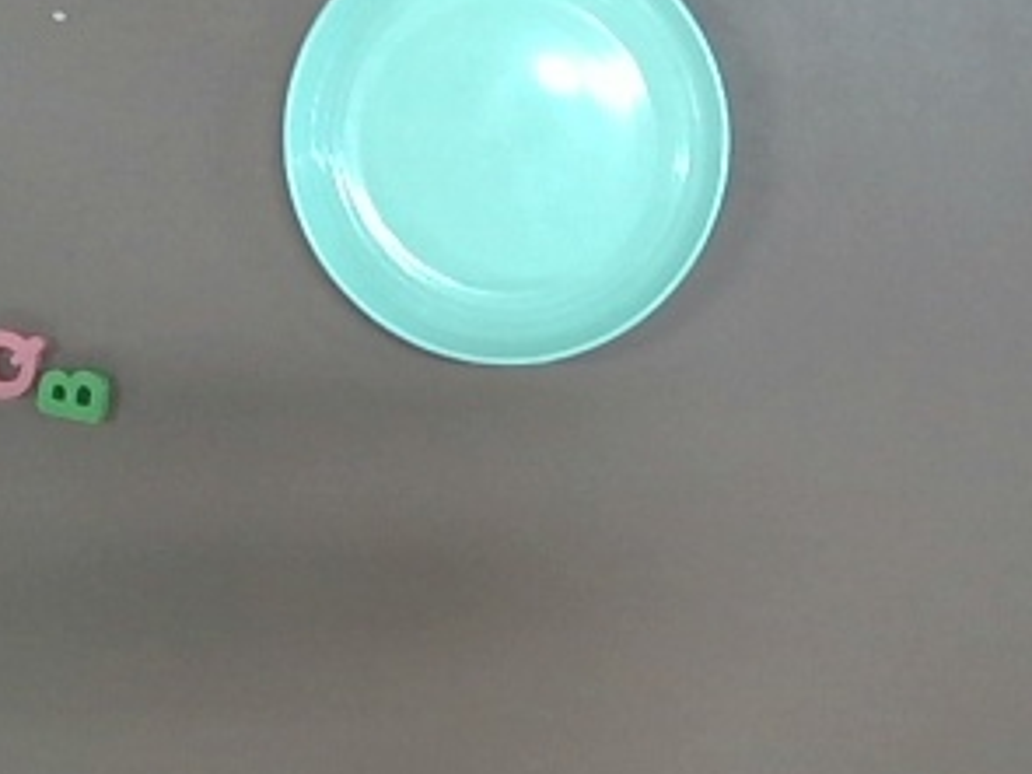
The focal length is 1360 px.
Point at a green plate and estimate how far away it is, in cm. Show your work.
Position in the image: (505, 106)
Edges: (285, 140), (725, 140)
Span in pixels = 725 − 285 = 440 px
Actual span ≈ 19.6 cm
Depth = focal length × actual span / span in pixels = 1360 × 19.6 / 440 = 60.6 cm
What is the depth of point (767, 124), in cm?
62.2
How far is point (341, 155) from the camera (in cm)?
61.8
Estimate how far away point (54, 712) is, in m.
0.668
